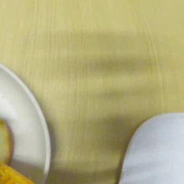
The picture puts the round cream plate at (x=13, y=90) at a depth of 174 mm.
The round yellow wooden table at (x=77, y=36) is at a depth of 238 mm.
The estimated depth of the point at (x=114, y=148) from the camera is 206 mm.
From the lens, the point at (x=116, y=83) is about 230 mm away.
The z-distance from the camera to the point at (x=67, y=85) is 213 mm.
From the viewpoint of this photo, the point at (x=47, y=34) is 229 mm away.
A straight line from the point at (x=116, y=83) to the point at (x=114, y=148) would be 76 mm long.
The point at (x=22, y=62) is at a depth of 208 mm.
